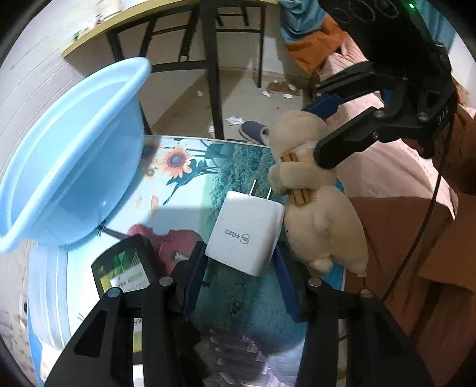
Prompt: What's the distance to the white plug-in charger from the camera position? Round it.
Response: 4 inches from the camera.

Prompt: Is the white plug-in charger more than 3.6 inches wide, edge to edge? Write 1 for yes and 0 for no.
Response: 0

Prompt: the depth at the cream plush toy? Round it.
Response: Approximately 4 inches.

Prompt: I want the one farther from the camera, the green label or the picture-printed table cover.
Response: Probably the picture-printed table cover.

